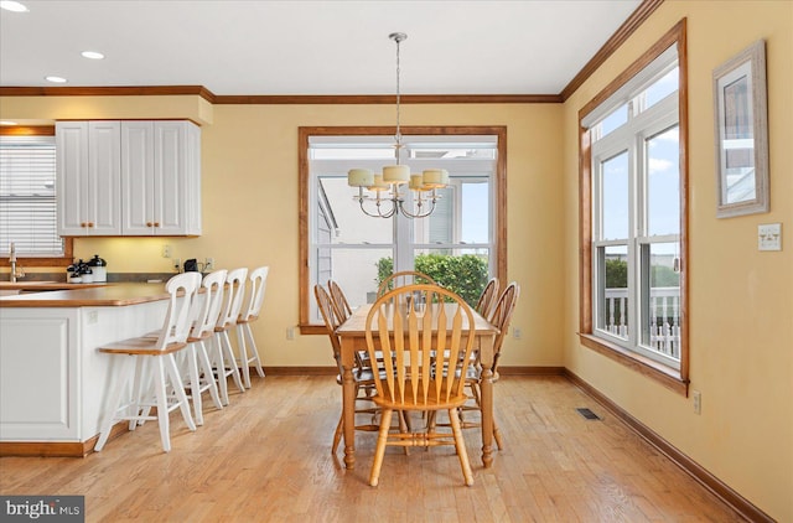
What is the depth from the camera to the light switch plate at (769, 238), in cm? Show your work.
Edges: (769, 223), (769, 251)
Physical span across the line of sight ≈ 10.8 cm
Apparent span = 251 − 223 = 28 px
Focal length ≈ 570 px
Depth = focal length × physical span ÷ apparent span = 570 × 10.8 ÷ 28 = 219.9 cm
